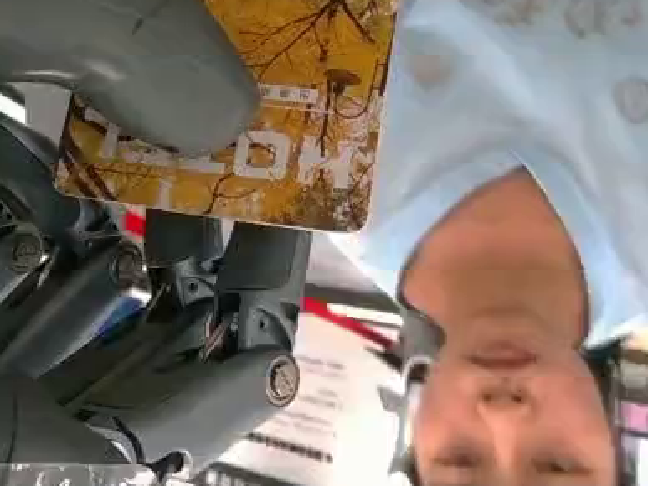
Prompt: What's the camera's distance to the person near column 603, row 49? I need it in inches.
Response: The depth is 25.1 inches.

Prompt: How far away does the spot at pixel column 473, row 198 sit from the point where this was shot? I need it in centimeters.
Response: Roughly 64.1 centimeters.

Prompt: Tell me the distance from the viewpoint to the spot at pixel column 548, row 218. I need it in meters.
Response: About 0.617 meters from the camera.

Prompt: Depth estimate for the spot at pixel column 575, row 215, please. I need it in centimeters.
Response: About 61.7 centimeters.

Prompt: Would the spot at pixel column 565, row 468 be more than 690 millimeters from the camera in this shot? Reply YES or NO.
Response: NO.

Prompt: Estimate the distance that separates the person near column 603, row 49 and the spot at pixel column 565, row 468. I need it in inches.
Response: approx 13.6 inches

